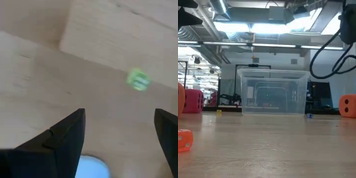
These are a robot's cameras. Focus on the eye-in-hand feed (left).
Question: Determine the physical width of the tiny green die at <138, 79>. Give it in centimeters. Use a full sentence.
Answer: The tiny green die at <138, 79> is approximately 1.7 centimeters in width.

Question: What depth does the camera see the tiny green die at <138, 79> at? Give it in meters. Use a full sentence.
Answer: Relative to the camera, the tiny green die at <138, 79> sits at a depth of 0.150 meters.

